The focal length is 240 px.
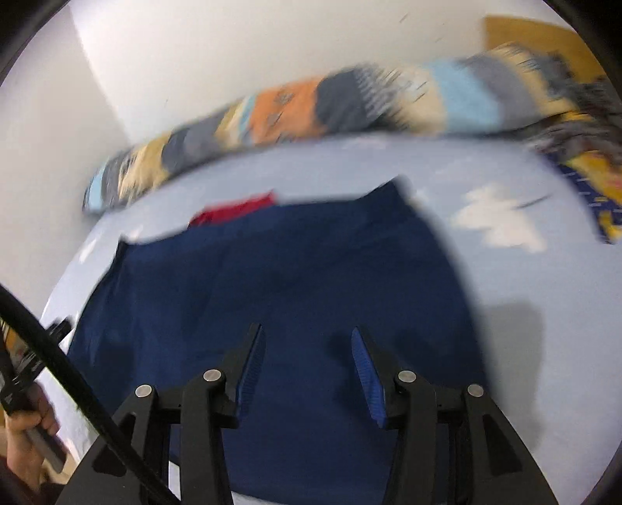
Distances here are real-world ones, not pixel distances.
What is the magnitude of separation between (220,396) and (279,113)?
0.56 meters

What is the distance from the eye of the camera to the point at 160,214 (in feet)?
1.63

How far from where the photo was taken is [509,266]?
175 mm

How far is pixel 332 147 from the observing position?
17.74 inches

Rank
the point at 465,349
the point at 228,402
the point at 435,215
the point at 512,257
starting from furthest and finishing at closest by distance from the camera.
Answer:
1. the point at 435,215
2. the point at 512,257
3. the point at 465,349
4. the point at 228,402

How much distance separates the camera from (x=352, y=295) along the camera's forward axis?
195 mm

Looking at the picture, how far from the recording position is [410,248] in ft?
0.69

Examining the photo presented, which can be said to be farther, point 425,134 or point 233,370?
point 425,134

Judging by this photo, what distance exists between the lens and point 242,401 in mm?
69

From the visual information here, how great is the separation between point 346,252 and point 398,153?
0.27 metres

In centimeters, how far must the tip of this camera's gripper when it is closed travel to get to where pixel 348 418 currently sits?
7.0

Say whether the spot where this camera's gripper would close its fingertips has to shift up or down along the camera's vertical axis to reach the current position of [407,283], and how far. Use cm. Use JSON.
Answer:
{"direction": "up", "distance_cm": 2.3}

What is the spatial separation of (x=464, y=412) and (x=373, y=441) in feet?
0.31

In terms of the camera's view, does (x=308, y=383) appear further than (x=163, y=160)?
No

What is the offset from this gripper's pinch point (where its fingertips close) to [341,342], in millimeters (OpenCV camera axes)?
(25, 20, 44)

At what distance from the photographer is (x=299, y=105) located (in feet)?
1.48

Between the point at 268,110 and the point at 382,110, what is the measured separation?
0.27 metres

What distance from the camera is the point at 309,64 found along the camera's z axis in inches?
28.56

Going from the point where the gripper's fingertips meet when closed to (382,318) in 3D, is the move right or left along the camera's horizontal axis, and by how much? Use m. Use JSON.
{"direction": "right", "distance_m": 0.057}

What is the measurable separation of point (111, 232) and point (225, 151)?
0.47 metres

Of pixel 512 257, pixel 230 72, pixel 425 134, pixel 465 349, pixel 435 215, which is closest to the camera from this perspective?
pixel 465 349

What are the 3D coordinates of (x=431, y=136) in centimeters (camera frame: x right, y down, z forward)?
(25.7, -27.0, 38.9)

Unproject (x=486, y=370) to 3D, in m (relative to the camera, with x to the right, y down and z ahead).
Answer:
(0.136, 0.078, 0.130)

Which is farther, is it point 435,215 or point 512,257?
point 435,215

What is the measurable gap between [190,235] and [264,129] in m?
0.34

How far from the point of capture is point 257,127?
48.8cm

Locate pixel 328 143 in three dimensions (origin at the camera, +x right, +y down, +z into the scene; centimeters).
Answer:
(4.8, -27.1, 47.1)
